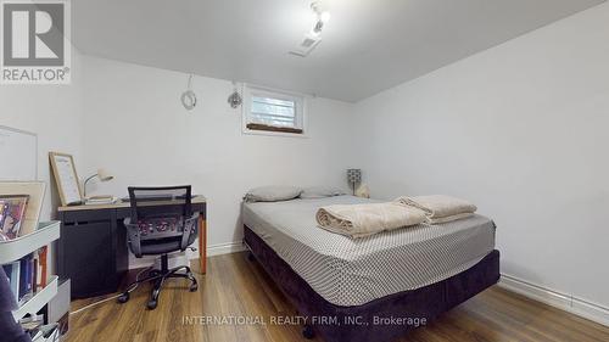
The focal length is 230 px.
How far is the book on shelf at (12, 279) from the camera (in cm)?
89.6
